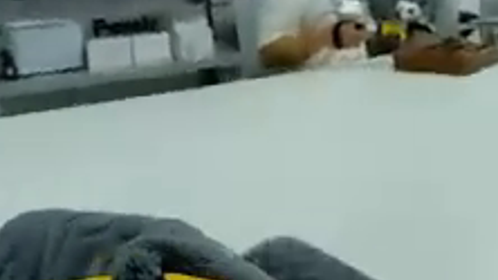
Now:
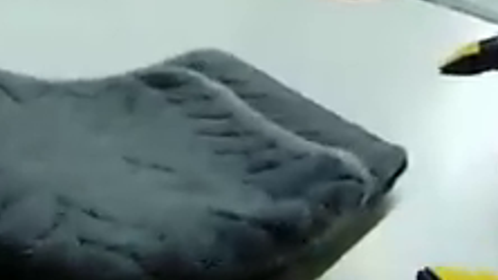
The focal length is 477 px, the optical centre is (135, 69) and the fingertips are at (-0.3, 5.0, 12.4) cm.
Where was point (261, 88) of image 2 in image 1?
out of view
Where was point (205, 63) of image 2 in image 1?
[279, 258]
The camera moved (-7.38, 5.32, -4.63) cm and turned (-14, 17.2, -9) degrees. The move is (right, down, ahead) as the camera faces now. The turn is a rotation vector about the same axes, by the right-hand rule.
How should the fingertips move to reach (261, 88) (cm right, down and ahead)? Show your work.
In image 1: out of view, so can't triangulate
Estimated depth ≈ 32.7 cm
Right of the camera ≈ 8.9 cm
Down from the camera ≈ 1.3 cm
Offset = (right, down, depth) - fingertips = (8.9, 1.3, 32.7) - (-0.3, 5.0, 12.4) = (9.2, -3.7, 20.3) cm
Between the fingers? no
